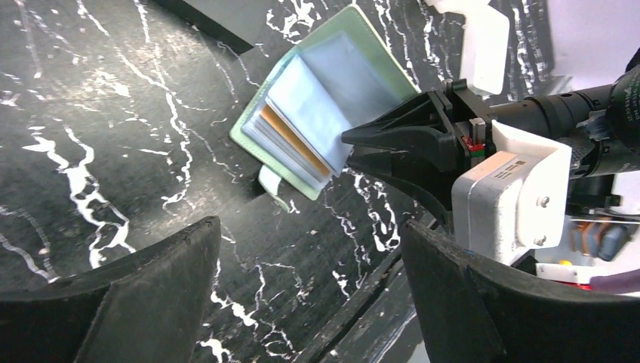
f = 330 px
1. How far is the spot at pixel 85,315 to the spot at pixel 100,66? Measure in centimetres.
20 cm
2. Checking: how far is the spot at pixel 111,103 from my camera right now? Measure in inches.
8 in
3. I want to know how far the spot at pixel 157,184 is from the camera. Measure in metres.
0.23 m
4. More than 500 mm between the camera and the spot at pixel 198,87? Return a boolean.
false
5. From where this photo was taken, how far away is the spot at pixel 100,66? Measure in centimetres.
21 cm
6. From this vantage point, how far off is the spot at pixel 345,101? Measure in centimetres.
29 cm
